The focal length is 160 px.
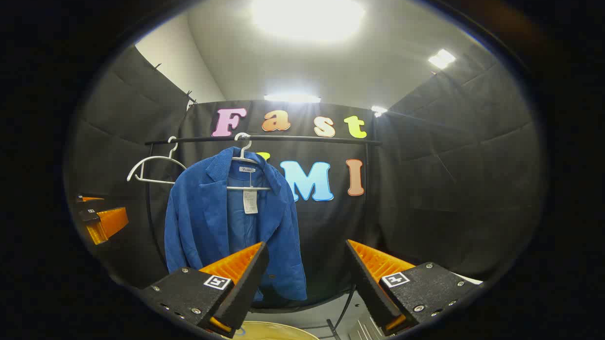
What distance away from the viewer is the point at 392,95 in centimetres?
229.9

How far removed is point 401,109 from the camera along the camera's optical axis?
987mm

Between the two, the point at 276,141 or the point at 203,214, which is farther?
the point at 276,141

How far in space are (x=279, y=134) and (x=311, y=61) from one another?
1585 mm

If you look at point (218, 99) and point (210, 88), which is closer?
point (210, 88)

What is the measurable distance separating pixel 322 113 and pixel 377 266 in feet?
4.57

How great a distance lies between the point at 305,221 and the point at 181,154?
1093mm

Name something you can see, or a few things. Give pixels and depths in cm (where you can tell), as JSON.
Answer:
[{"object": "rail", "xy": [265, 138], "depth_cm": 47.3}, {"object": "hamper", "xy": [270, 335]}, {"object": "jacket", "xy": [221, 223], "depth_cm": 34.5}]

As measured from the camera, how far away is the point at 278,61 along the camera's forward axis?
1725 mm

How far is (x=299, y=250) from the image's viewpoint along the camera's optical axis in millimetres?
524

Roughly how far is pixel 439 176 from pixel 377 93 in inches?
95.69

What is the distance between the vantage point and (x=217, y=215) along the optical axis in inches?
13.53

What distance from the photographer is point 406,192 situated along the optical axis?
34.14 inches

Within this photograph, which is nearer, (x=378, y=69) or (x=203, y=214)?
(x=203, y=214)

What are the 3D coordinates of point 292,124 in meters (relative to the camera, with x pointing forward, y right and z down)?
(1.213, -0.079, -0.410)

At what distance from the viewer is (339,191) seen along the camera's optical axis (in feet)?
3.50

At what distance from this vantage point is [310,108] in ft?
4.30

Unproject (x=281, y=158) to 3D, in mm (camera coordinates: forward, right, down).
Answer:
(1092, -144, -90)
